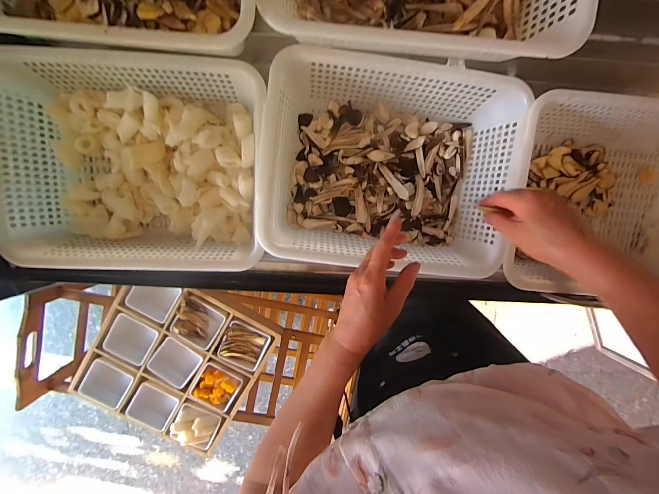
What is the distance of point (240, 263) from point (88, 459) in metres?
1.46

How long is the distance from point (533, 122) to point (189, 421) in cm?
83.7

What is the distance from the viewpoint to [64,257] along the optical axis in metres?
0.47

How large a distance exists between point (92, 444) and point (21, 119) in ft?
4.61

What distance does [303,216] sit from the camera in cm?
56.2

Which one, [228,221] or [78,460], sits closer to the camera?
[228,221]

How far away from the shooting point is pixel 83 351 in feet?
2.23

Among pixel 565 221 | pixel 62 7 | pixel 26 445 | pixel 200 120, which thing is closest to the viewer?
pixel 565 221

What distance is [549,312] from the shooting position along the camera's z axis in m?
1.38

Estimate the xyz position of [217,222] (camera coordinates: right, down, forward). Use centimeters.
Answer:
(-18.9, -4.1, 52.6)

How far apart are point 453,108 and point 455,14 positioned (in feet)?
0.45

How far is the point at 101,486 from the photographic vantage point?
1319mm

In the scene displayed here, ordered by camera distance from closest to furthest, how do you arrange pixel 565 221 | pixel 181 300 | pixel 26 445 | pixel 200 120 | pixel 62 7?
pixel 565 221
pixel 62 7
pixel 200 120
pixel 181 300
pixel 26 445

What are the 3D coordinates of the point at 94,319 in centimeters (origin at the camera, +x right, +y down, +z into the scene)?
(-51.4, 15.8, 68.2)

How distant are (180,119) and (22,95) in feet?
0.71

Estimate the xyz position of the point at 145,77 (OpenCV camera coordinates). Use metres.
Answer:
(-0.272, -0.250, 0.460)

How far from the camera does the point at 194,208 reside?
0.54 m

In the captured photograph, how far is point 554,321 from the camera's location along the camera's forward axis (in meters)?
1.39

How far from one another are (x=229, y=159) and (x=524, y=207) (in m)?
0.42

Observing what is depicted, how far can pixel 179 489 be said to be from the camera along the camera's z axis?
1.35m

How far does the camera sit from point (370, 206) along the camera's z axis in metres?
0.56

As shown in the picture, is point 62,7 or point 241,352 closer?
point 62,7

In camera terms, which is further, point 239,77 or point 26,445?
point 26,445
